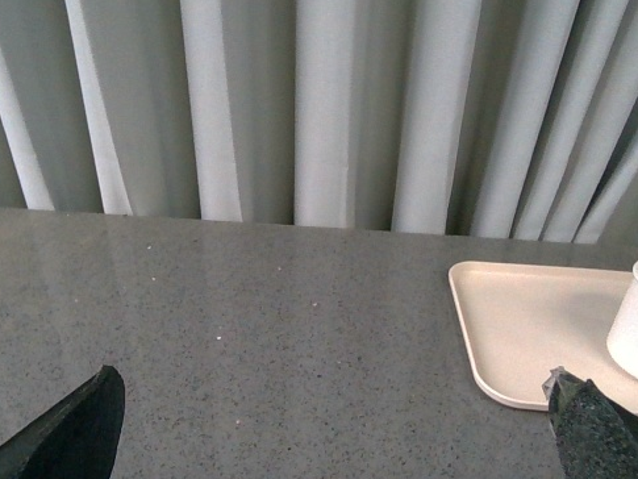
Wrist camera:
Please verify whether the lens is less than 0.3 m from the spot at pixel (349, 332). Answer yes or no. No
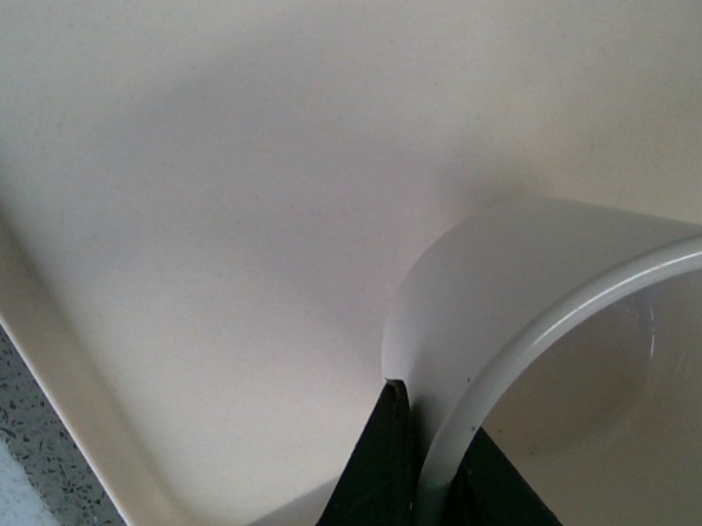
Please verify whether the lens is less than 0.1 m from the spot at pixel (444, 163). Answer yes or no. No
